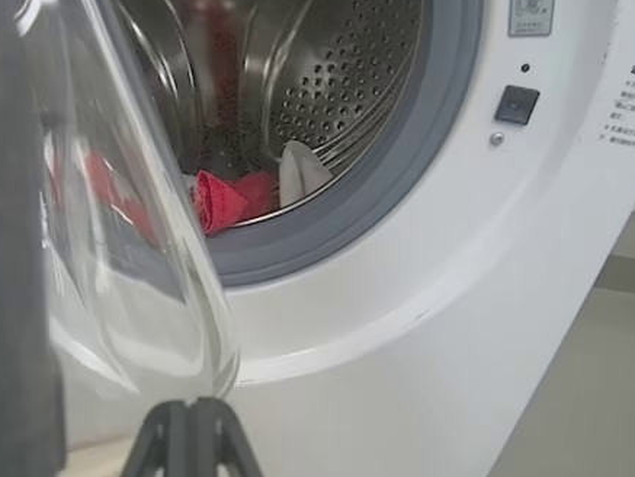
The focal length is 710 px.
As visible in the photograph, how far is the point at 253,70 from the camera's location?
2.711 feet

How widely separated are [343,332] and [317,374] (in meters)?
0.038

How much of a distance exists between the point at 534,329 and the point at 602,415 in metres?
0.634

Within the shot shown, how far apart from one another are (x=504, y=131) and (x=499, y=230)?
0.068 metres

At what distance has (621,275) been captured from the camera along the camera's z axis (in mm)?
1492

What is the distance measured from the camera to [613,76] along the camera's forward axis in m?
0.475

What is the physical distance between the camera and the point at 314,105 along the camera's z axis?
838 mm

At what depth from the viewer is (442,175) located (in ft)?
1.686

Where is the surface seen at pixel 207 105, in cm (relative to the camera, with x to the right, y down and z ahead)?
(-12.6, -15.0, 83.4)

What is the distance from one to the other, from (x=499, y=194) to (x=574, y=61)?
3.59 inches

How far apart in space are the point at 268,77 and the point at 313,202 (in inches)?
13.09

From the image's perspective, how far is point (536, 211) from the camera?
1.674ft

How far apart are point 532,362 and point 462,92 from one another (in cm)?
21.5

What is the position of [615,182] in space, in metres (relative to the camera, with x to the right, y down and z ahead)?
(0.190, -0.033, 0.506)

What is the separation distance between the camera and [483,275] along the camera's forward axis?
0.526 m

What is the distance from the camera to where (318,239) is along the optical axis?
0.523 m

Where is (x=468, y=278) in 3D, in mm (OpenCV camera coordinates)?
(106, 31, 530)

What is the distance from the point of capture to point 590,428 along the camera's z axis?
1.055 meters
